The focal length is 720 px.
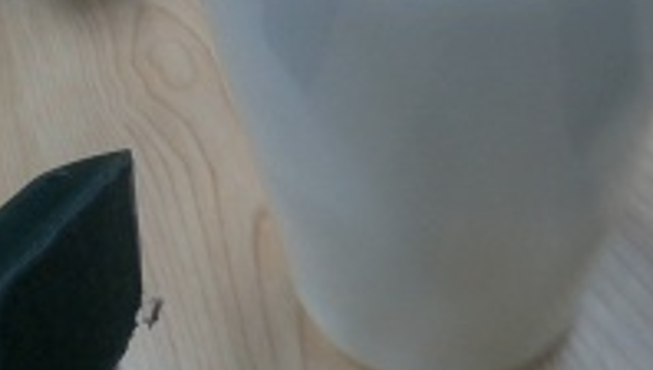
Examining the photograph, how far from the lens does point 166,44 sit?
0.735ft

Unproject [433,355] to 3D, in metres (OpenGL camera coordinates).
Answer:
(0.020, -0.031, -0.133)

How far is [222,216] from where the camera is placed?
7.08 inches

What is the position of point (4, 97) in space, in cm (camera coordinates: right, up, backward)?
(-9.6, 2.6, -21.6)

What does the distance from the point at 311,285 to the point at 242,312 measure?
3.1cm

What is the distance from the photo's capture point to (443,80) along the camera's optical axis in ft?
0.251

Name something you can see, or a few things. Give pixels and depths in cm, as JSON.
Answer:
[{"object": "cup", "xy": [460, 77], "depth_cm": 7.6}]

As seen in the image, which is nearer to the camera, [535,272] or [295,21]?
[295,21]

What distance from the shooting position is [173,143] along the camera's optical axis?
7.74 inches

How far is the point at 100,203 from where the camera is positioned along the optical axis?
0.082 meters

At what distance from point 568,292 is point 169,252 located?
93 mm

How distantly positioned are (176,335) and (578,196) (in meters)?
0.097

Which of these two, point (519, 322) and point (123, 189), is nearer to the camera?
point (123, 189)

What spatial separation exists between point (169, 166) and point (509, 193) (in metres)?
0.118

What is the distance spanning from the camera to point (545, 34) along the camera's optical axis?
7.1cm

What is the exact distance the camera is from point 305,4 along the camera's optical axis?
0.072 m

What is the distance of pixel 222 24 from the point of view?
8.8 cm

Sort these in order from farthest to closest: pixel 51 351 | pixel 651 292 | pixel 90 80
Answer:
pixel 90 80 → pixel 651 292 → pixel 51 351
